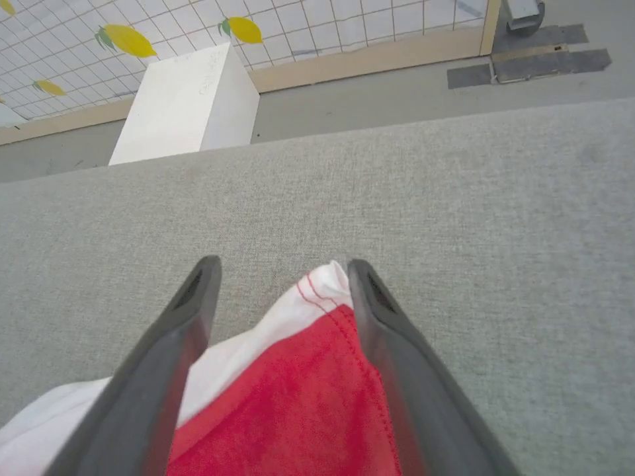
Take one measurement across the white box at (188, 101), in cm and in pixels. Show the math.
Physical span ≈ 27.9 cm
Edges: (130, 110), (256, 91)
Span in pixels = √((256 − 130)² + (110 − 91)²) = 127 px
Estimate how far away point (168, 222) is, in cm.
22.2
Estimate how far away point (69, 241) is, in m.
0.251
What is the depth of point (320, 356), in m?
0.138
